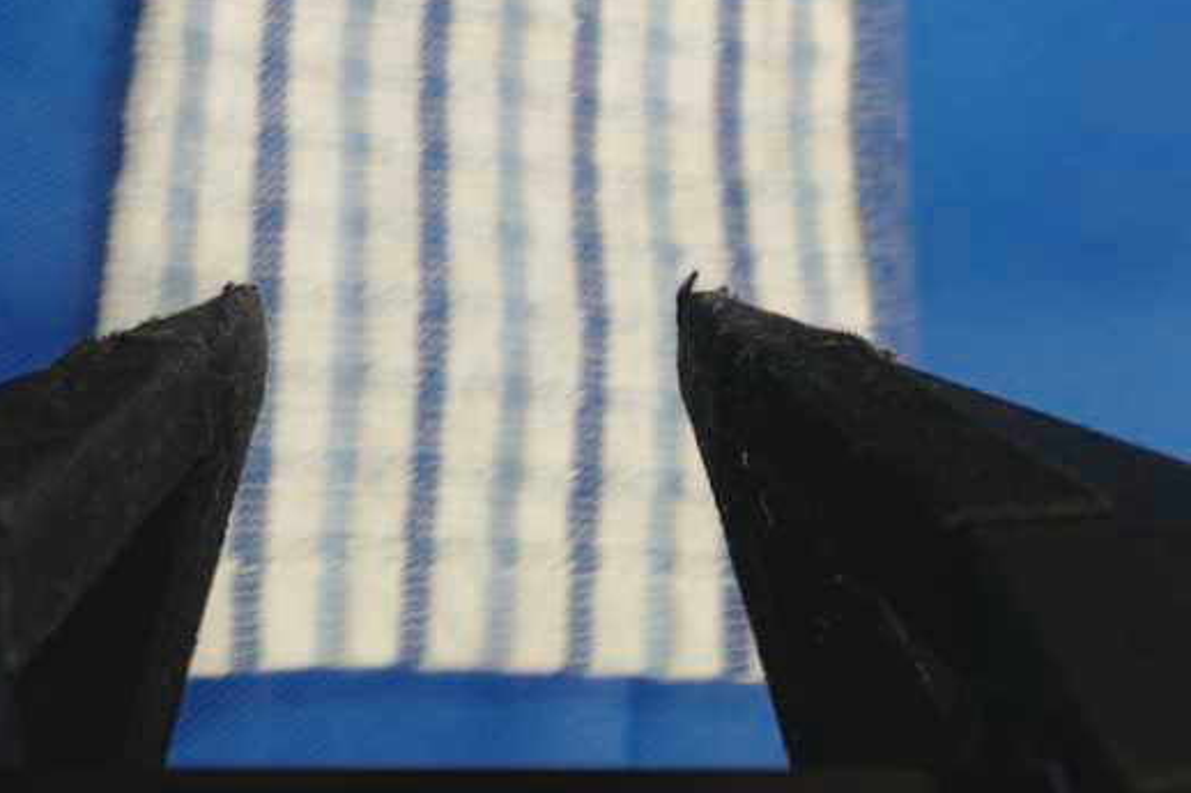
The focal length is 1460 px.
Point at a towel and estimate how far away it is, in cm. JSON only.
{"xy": [518, 28], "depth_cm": 25.9}
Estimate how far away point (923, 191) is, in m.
0.275
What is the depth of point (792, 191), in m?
0.268
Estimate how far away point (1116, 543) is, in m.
0.083
